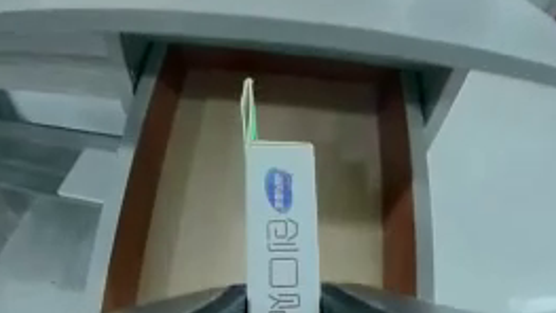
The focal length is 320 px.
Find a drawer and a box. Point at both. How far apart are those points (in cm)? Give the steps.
Drawer: pixel (180, 212), depth ~ 23.1 cm
Box: pixel (280, 172), depth ~ 11.5 cm
Difference in the image plane ~ 8.3 cm
Depth difference = 23.1 - 11.5 = 11.6 cm
Distance = sqrt(difference in the image plane**2 + depth difference**2) = sqrt(8.3**2 + 11.6**2) = 14.3 cm
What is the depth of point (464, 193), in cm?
93.2
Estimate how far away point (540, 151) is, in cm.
108.1
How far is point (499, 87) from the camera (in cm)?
139.6
